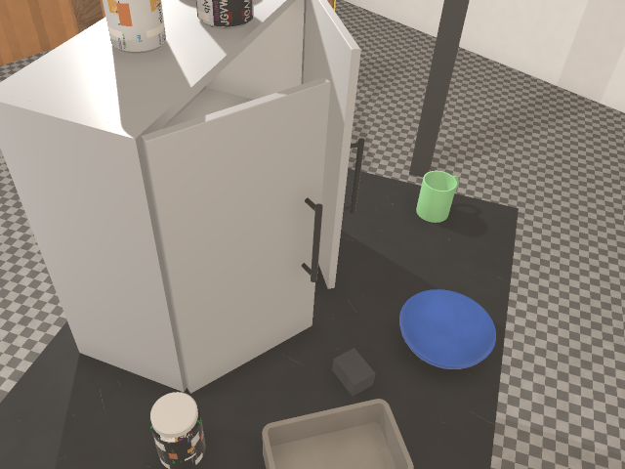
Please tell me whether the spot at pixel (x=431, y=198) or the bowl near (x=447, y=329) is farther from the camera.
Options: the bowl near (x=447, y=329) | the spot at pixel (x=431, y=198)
the spot at pixel (x=431, y=198)
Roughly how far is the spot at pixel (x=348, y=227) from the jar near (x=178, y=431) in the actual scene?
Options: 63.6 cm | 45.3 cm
63.6 cm
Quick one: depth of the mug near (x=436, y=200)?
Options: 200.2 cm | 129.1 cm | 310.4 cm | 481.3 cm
129.1 cm
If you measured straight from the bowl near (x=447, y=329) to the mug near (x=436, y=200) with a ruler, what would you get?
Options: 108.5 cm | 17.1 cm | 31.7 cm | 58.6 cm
31.7 cm
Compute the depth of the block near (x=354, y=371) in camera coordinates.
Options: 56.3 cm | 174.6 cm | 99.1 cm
99.1 cm
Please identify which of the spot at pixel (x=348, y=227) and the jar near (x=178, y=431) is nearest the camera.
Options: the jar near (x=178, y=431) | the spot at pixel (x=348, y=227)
the jar near (x=178, y=431)
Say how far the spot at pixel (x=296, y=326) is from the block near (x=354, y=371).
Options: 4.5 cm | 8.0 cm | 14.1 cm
14.1 cm
